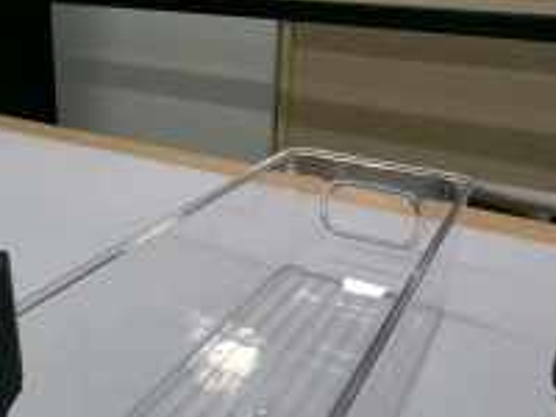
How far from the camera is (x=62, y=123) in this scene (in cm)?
189.1

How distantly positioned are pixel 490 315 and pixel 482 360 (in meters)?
0.04

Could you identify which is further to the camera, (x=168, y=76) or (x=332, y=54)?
(x=168, y=76)

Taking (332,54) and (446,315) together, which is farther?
(332,54)

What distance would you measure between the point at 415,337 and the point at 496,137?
1261 millimetres

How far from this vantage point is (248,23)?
1.54 m

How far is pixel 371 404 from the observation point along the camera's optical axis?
0.19 metres

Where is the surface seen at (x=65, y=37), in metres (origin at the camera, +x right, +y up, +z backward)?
(-0.638, 0.512, -1.788)

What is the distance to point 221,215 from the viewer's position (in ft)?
0.91

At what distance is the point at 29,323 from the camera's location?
0.581ft

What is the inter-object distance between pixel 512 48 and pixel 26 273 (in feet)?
4.09

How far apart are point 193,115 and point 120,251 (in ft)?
4.96

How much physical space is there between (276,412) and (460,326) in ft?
0.39

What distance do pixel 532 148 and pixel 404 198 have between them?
3.861 ft

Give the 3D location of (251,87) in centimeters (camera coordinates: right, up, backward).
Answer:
(-7.2, 31.5, -159.5)

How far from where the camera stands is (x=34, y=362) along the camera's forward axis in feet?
0.60

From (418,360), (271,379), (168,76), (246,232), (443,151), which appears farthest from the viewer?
(168,76)

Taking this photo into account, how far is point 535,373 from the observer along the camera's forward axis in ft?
0.91

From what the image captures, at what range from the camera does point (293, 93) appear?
1.59m

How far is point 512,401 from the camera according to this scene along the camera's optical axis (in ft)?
0.84

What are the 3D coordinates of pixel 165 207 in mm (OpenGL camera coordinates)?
(-82, 1, -436)

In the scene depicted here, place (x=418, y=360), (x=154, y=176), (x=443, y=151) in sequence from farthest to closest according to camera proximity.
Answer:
(x=443, y=151), (x=154, y=176), (x=418, y=360)

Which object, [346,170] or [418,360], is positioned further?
[346,170]
